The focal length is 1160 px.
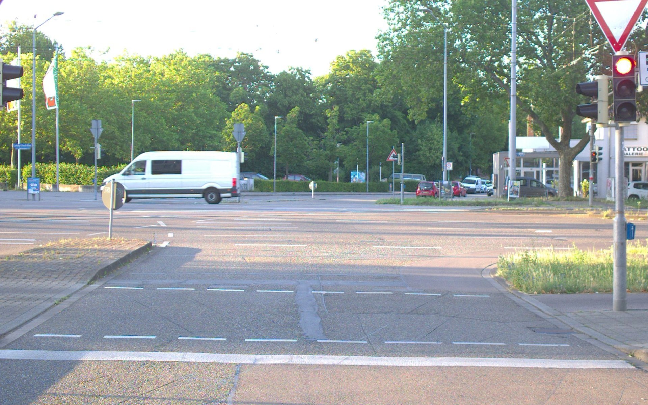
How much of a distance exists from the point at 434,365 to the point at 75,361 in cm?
309

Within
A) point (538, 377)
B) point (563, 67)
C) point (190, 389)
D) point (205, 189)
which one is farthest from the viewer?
point (563, 67)

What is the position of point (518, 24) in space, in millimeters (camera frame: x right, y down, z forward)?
(11253, -9904, 66295)

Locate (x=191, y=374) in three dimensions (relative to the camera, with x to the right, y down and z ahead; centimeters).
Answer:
(-105, 141, 931)

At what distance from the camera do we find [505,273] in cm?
1972

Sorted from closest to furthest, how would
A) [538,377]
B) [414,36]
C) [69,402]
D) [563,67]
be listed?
1. [69,402]
2. [538,377]
3. [563,67]
4. [414,36]

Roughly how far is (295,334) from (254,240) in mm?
14414

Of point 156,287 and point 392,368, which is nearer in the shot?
point 392,368

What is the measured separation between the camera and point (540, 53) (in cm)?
6861

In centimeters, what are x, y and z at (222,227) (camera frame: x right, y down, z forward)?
(-264, 77, 3092)

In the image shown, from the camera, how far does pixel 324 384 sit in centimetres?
903

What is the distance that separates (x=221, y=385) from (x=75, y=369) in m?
1.34

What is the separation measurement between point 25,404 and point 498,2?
202ft

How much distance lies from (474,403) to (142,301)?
22.7 feet

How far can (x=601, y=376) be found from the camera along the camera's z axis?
9669mm

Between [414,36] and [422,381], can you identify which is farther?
[414,36]

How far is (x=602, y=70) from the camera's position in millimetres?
64507

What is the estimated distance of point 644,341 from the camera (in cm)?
1184

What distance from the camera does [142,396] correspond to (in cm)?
838

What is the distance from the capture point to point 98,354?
10.3 meters

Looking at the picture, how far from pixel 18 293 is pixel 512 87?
5816 cm

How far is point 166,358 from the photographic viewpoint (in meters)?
10.2
